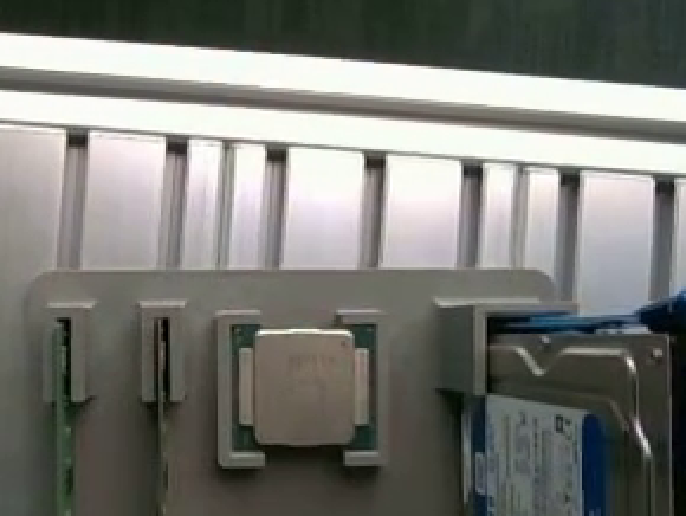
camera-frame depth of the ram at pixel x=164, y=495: 34.3 cm
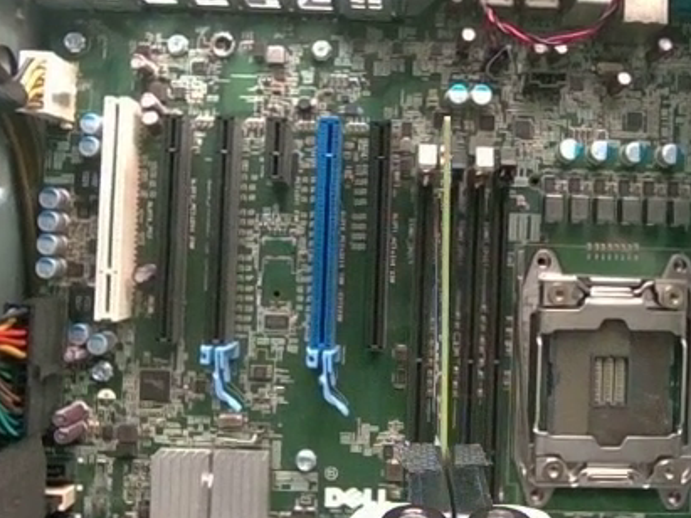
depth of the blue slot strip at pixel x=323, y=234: 26.1 cm
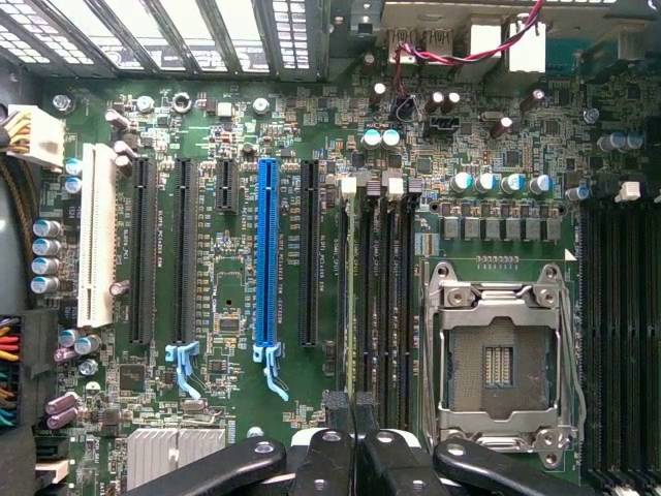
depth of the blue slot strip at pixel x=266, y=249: 19.7 cm
